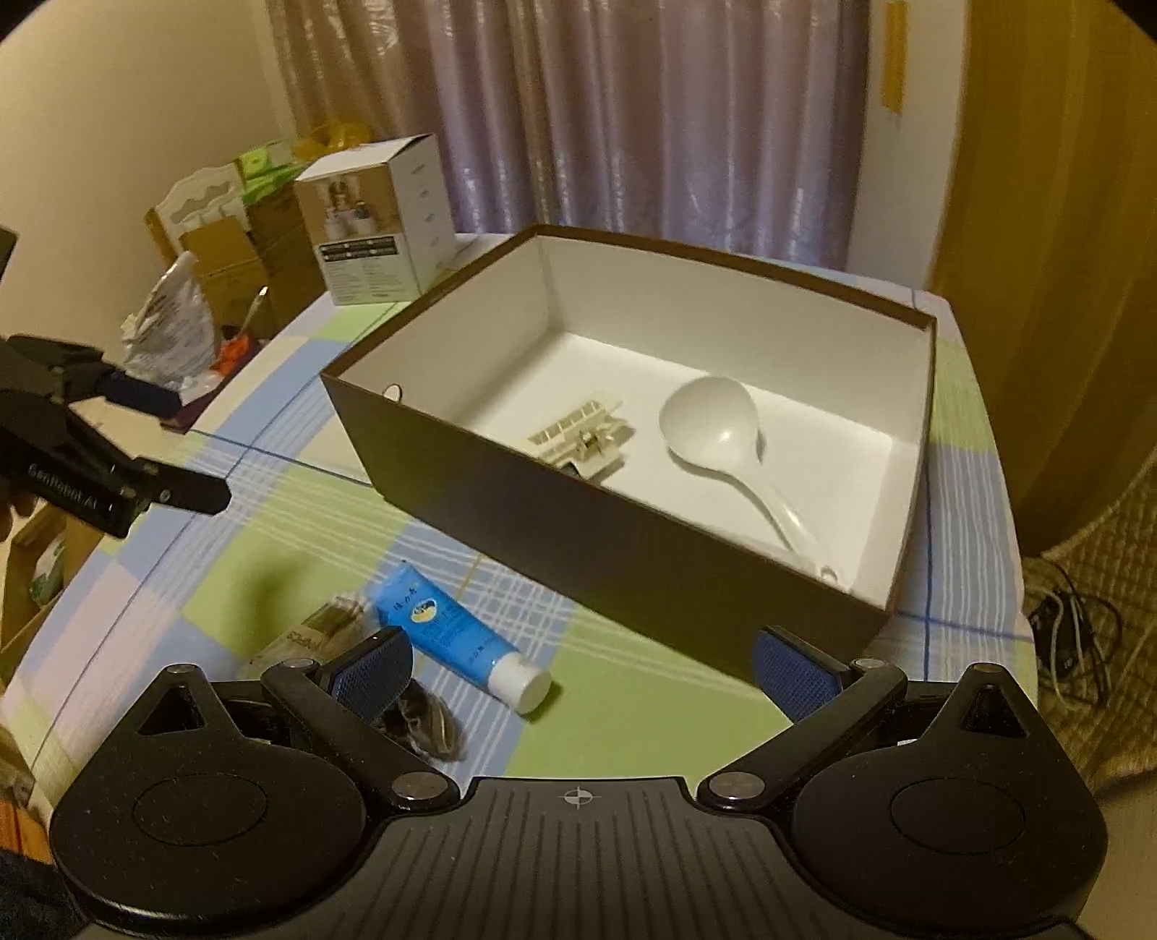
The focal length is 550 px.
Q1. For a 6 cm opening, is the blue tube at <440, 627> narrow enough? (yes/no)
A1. yes

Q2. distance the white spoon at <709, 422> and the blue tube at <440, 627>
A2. 23.2 cm

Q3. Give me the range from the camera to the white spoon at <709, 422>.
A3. 38.3 cm

